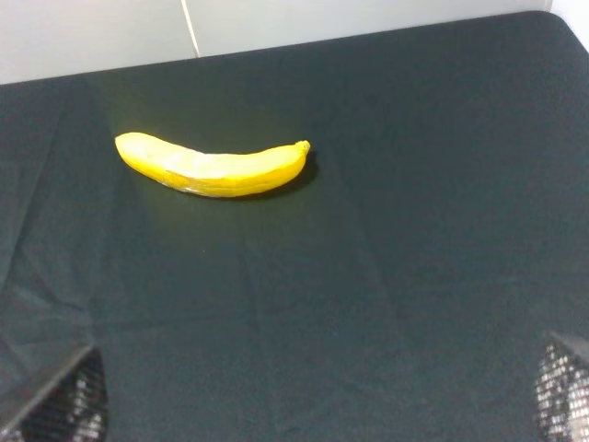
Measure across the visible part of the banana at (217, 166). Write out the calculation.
Physical size ≈ 17.2 cm
Edge pixels: (125, 162), (300, 170)
Size in the image = √((300 − 125)² + (170 − 162)²) = 175 px
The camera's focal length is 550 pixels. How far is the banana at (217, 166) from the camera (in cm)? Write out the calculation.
Depth = focal length × physical size / size in the image = 550 × 17.2 / 175 = 54.1 cm
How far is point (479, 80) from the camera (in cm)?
58.3
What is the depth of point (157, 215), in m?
0.506
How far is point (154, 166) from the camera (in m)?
0.512
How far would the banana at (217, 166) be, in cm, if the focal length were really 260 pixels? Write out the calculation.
Depth = focal length × physical size / size in the image = 260 × 17.2 / 175 = 25.6 cm
